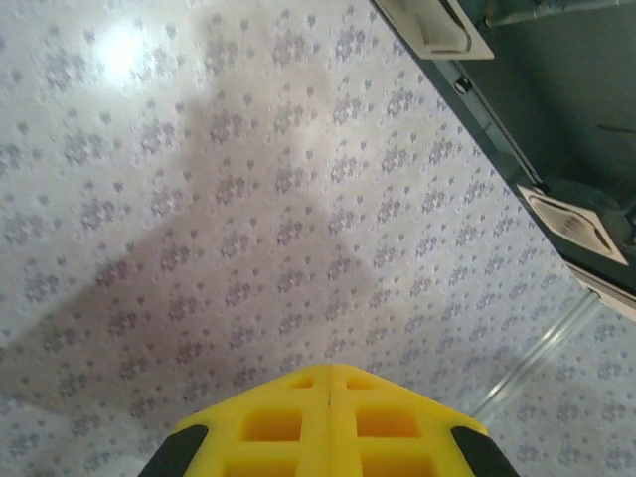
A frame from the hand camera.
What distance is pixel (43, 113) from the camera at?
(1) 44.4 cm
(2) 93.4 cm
(1)
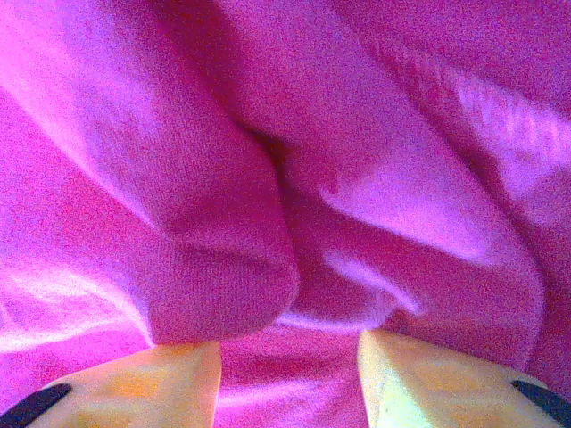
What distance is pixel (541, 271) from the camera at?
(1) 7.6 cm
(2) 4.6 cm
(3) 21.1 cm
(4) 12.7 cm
(1)
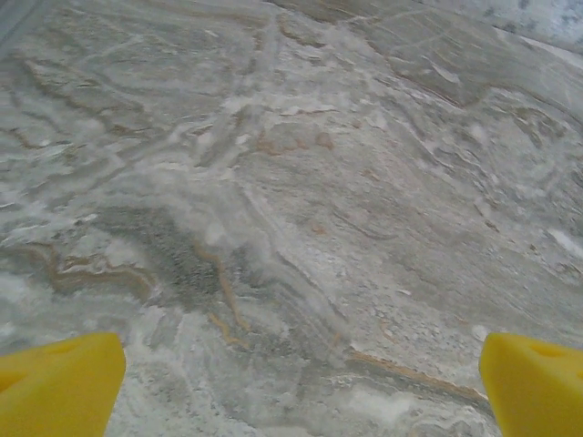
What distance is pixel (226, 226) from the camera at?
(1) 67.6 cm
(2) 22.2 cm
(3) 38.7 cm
(2)
